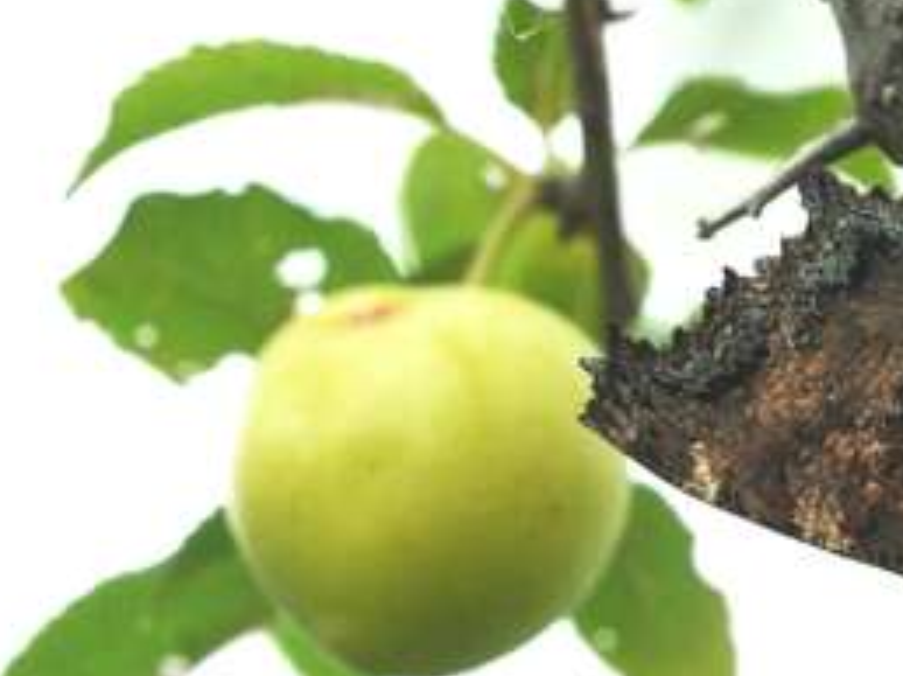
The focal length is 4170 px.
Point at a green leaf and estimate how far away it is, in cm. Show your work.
Position in the image: (246, 89)
Endpoints: (113, 110), (407, 75)
Apparent size = √((407 - 113)² + (110 - 75)²) = 296 px
True size ≈ 1.9 cm
Depth = focal length · true size / apparent size = 4170 · 1.9 / 296 = 26.8 cm
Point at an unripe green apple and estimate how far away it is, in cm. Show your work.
Position in the image: (425, 478)
Endpoints: (407, 288), (439, 674)
Apparent size = √((439 - 407)² + (674 - 288)²) = 387 px
True size ≈ 2.3 cm
Depth = focal length · true size / apparent size = 4170 · 2.3 / 387 = 24.8 cm
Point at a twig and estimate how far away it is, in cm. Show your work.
Position in the image: (792, 173)
Endpoints: (698, 236), (866, 127)
Apparent size = √((866 - 698)² + (236 - 127)²) = 200 px
True size ≈ 1.0 cm
Depth = focal length · true size / apparent size = 4170 · 1.0 / 200 = 20.9 cm
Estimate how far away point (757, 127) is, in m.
0.28
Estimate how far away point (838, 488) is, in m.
0.22
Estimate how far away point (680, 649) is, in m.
0.27
